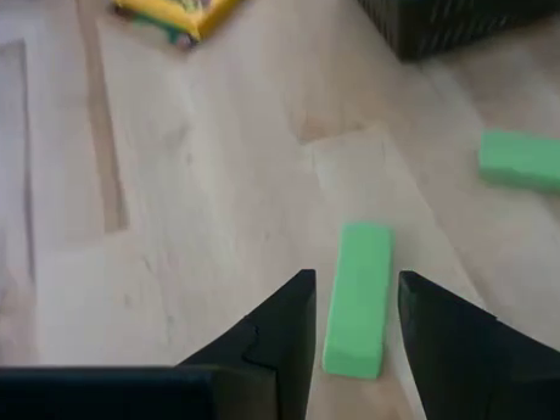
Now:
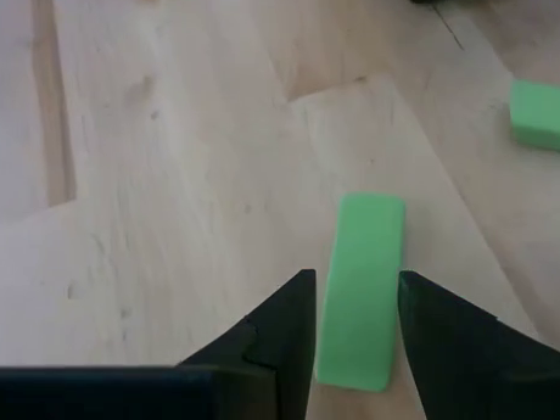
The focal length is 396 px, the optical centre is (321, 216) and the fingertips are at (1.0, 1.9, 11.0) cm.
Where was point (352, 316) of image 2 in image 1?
[352, 322]
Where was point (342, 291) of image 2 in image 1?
[344, 304]
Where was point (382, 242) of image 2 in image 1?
[375, 263]
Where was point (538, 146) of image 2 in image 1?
[504, 183]
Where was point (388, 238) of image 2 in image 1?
[380, 259]
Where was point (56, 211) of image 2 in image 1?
[112, 237]
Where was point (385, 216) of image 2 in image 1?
[378, 241]
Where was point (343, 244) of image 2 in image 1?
[344, 265]
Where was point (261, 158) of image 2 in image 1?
[277, 195]
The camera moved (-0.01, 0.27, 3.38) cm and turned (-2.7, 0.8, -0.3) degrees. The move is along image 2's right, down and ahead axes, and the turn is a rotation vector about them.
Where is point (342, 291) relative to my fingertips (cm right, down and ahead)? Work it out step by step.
Same point in image 1: (344, 304)
Lens distortion: small
Corrected for the turn = (344, 304) rotated by (2.7, -0.8, 0.3) degrees = (338, 285)
Parallax in y = 285 - 291 = -6 px, too small to triangulate
Depth by eye: about 12.3 cm
Right of the camera = (x - centre x) * depth / focal length = (342 - 321) * 12.3 / 396 = 0.7 cm
Down from the camera = (y - centre y) * depth / focal length = (291 - 216) * 12.3 / 396 = 2.3 cm
From the fingertips = (right, down, depth) - fingertips = (0.7, 2.3, 12.3) - (1.0, 1.9, 11.0) = (-0.3, 0.4, 1.3) cm
Between the fingers? maybe
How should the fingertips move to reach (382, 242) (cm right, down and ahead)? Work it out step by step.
Same point in image 1: (375, 263)
Lens distortion: small
Corrected for the turn = (375, 263) rotated by (2.7, -0.8, 0.3) degrees = (369, 244)
Parallax in x = 369 - 382 = -13 px
Pixels from centre = 369 - 321 = 48 px
Depth = (focal length * move right - pixels from centre * move ahead) / parallax = (396 * (-0.01) - 48 * 3.38) / (-13) = (-3.96 - 162.24) / (-13) = -166.2 / (-13) = 12.8 cm
Right of the camera = (x - centre x) * depth / focal length = (382 - 321) * 12.8 / 396 = 2.0 cm
Down from the camera = (y - centre y) * depth / focal length = (242 - 216) * 12.8 / 396 = 0.8 cm
From the fingertips = (right, down, depth) - fingertips = (2.0, 0.8, 12.8) - (1.0, 1.9, 11.0) = (1.0, -1.1, 1.8) cm
Between the fingers? no
